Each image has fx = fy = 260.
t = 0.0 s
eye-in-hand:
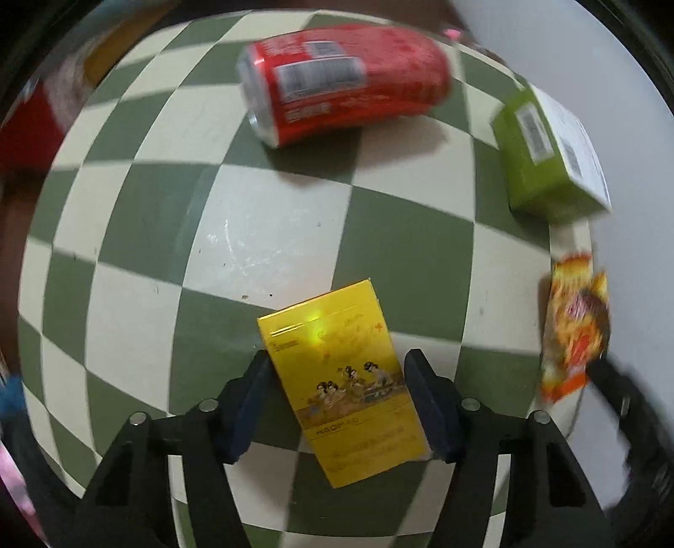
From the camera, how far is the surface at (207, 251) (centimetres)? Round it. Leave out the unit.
12
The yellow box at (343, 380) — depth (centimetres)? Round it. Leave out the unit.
11
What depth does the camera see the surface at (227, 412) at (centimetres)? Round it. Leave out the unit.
7
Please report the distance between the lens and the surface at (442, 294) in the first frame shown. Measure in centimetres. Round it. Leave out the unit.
13
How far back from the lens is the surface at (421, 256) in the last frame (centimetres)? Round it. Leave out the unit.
13
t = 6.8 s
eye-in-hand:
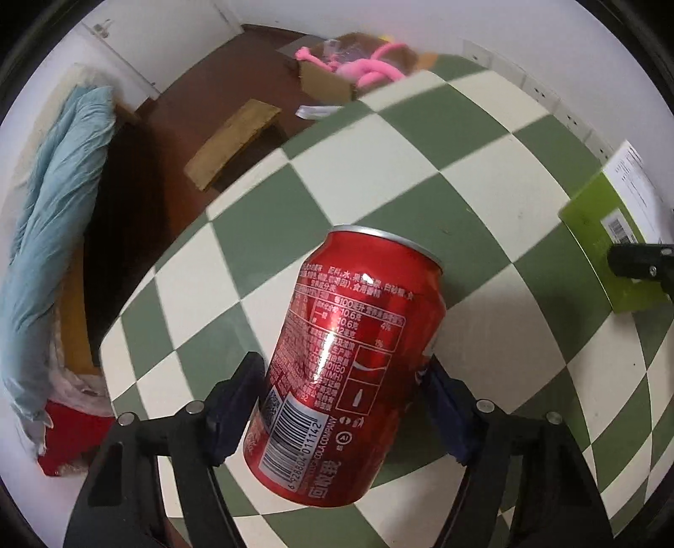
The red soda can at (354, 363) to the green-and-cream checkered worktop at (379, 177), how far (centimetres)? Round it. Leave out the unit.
14
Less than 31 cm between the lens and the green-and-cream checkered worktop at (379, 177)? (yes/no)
yes
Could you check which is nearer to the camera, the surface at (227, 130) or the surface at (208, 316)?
surface at (208, 316)
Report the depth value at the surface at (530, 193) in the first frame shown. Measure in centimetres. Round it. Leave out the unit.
12
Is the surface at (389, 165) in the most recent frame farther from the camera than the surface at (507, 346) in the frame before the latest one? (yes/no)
yes
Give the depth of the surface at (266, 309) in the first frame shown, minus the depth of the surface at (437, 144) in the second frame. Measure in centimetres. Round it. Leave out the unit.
-5
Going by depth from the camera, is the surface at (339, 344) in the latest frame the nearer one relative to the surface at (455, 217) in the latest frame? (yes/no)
yes
